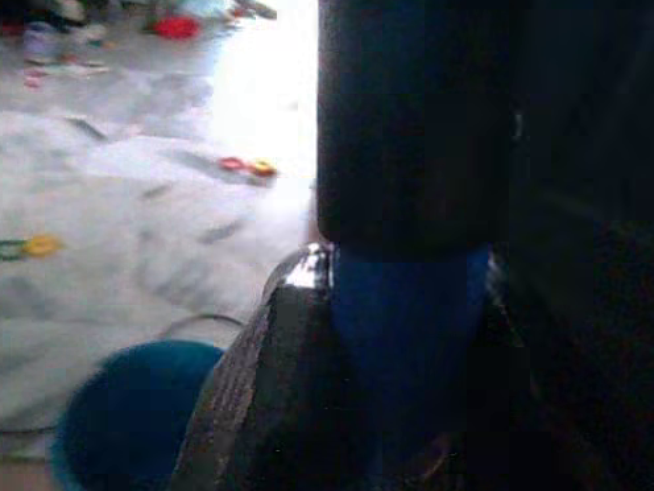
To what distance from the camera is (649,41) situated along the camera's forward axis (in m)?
0.438

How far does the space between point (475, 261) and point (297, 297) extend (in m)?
0.024

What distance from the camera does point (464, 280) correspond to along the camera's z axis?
64mm

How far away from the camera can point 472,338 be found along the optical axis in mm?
68

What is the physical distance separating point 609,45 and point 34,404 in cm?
100.1

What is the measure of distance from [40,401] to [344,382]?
1.050 meters

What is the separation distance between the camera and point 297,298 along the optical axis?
0.072 m

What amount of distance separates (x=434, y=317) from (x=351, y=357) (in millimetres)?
12

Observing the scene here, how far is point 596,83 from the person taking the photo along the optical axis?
47.8 cm

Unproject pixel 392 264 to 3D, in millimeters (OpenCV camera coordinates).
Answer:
(7, 2, 61)

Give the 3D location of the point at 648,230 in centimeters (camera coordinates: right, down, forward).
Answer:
(30.3, -1.4, 49.8)

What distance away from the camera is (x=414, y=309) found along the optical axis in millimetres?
64

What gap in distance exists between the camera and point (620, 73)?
46.1cm

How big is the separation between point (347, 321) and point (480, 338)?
1.7cm

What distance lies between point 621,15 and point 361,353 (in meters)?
0.496

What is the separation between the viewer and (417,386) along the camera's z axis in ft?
0.225

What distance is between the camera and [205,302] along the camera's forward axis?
121.3cm

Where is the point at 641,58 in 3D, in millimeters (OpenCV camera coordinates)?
(267, -159, 446)
